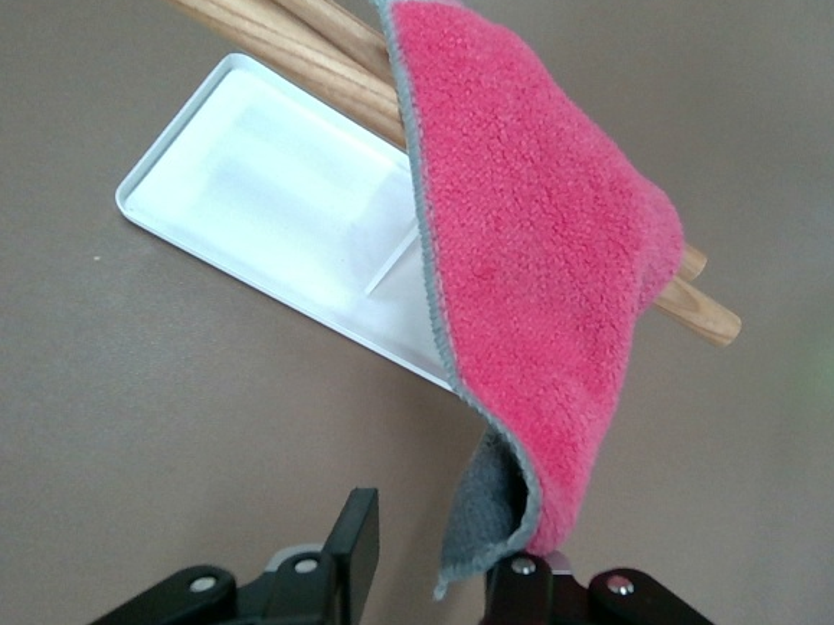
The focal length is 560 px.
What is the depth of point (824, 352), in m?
0.414
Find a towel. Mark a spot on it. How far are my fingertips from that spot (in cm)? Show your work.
Where the fingertips would meet: at (430, 521), depth ~ 16.4 cm
Towel: at (552, 242), depth ~ 14.3 cm
Forward = object depth - fingertip depth = 14.3 - 16.4 = -2.1 cm
Right of the fingertips ~ 3.3 cm
Down from the fingertips ~ -8.0 cm
Distance = sqrt(forward**2 + right**2 + down**2) = sqrt((-2.1)**2 + 3.3**2 + (-8.0)**2) = 8.9 cm
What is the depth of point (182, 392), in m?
0.244
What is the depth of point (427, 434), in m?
0.282
